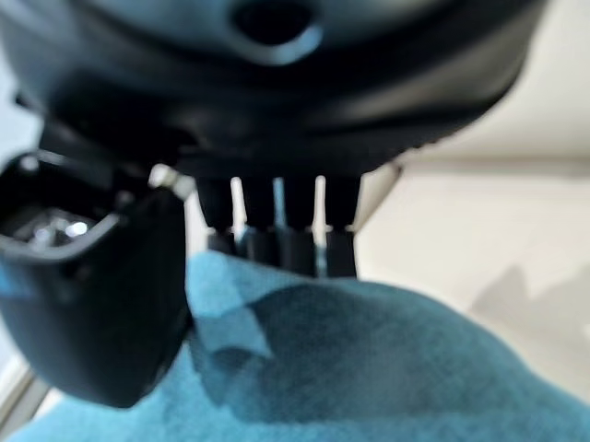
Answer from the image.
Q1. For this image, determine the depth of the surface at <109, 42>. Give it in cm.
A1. 4.3cm

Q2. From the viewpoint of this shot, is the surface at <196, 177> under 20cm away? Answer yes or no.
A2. yes

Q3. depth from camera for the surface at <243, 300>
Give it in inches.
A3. 3.3in

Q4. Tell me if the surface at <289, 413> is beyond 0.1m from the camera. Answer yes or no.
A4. no

